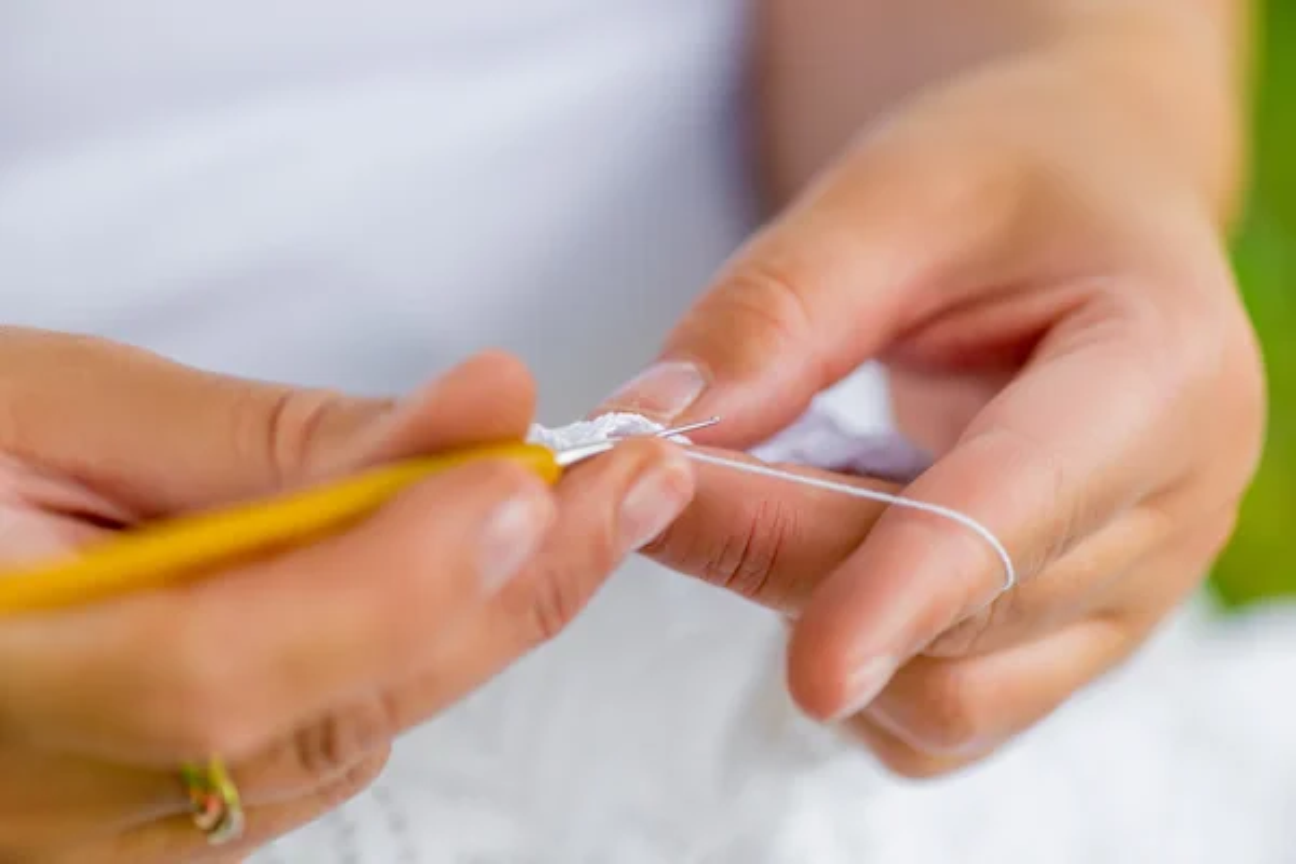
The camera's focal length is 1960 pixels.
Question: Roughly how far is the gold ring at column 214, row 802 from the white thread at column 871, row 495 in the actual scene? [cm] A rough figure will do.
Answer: They're about 11 cm apart.

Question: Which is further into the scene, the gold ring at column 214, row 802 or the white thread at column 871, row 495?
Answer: It's the white thread.

